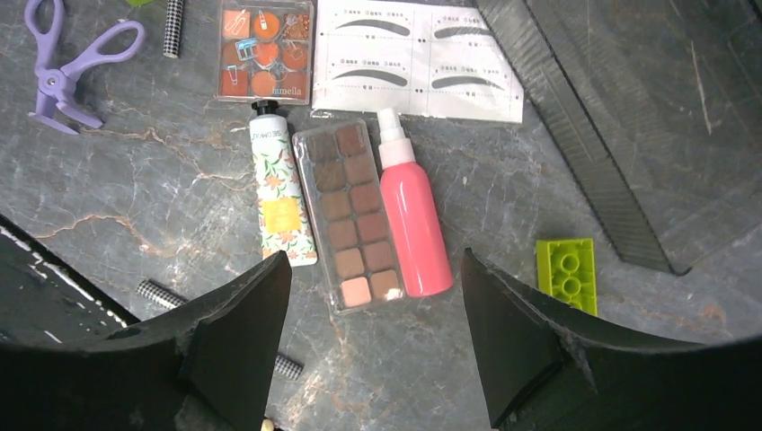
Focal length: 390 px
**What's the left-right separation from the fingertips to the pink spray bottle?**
1.9 cm to the right

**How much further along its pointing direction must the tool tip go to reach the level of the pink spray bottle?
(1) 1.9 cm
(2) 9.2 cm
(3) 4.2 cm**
2

